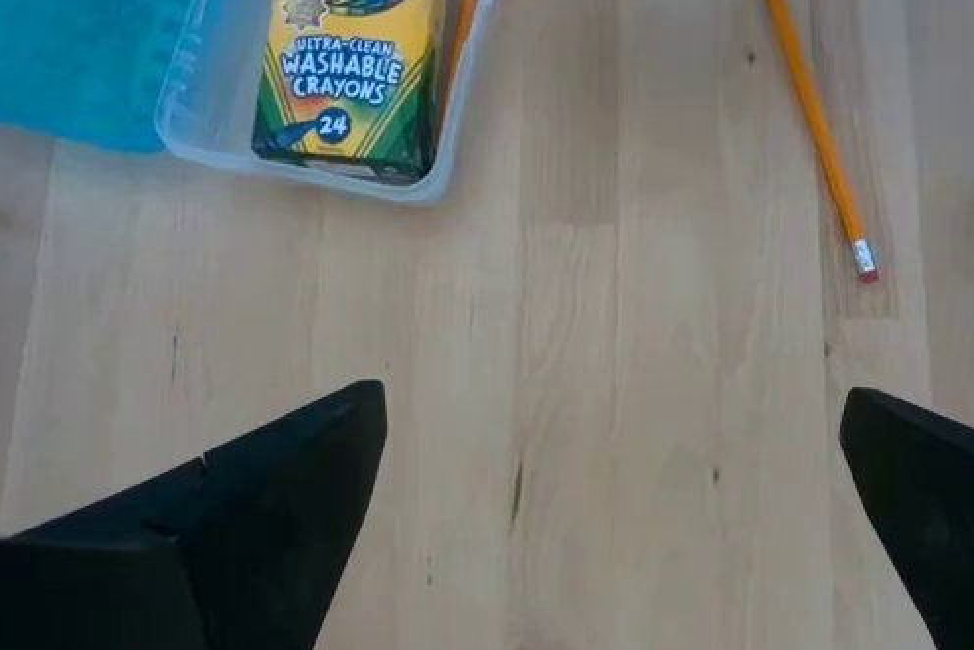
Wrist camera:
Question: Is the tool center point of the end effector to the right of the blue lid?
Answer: Yes

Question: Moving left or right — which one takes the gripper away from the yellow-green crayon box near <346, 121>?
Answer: Right

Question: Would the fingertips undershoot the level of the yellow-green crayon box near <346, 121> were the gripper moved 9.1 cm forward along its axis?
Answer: Yes

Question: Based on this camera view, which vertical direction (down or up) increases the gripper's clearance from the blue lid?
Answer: Down

